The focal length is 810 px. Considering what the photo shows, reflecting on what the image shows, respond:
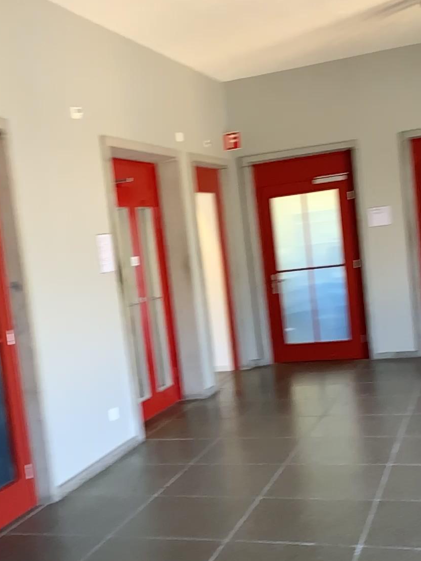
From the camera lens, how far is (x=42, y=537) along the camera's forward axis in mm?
4399

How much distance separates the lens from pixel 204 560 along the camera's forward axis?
388 cm

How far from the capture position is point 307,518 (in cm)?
430

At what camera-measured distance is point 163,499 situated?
485 centimetres
